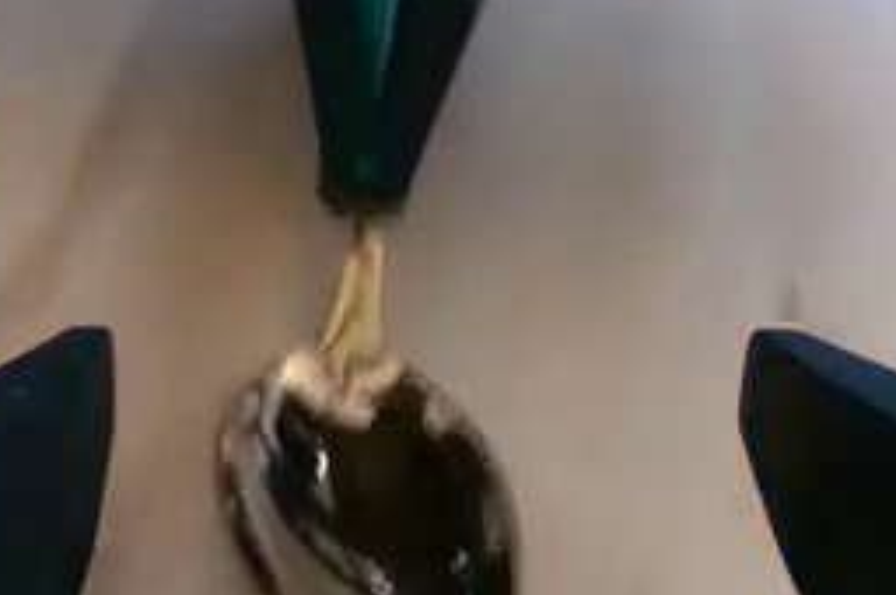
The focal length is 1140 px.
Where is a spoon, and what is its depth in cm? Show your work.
Position in the image: (362, 481)
Edge pixels: (240, 545), (475, 428)
Apparent span = √((475 - 240)² + (545 - 428)²) = 263 px
Physical span ≈ 3.4 cm
Distance from the camera = focal length · physical span / apparent span = 1140 · 3.4 / 263 = 14.7 cm
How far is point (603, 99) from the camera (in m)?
0.224
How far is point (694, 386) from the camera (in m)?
0.186
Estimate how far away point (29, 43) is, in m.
0.214
